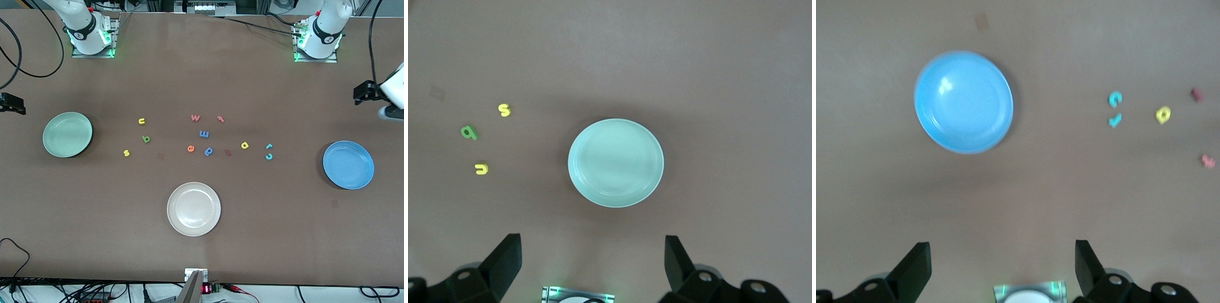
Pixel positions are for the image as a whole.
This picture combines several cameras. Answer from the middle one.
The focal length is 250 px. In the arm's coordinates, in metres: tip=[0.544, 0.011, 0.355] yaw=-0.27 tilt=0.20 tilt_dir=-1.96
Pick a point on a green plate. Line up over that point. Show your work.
Green plate: pixel (616, 163)
Going straight down, the gripper lands at: (607, 129)
Offset right in the picture ≈ 0.017 m
Offset up in the picture ≈ -0.076 m
Picture right, in the arm's axes = (cos(yaw), sin(yaw)) = (cos(-0.27), sin(-0.27)) = (0.964, -0.267)
Picture up, in the arm's axes = (-sin(yaw), cos(yaw)) = (0.267, 0.964)
Move = offset right × picture right + offset up × picture up = 0.017 × (0.964, -0.267) + (-0.076) × (0.267, 0.964) = (-0.004, -0.078) m
New position = tip + move = (0.544, 0.011) + (-0.004, -0.078) = (0.540, -0.067) m
Distance to move = √((-0.004)² + (-0.078)²) = 0.078 m
Lined up before moving (within 0.02 m)? 0.078 ≥ 0.02, so no
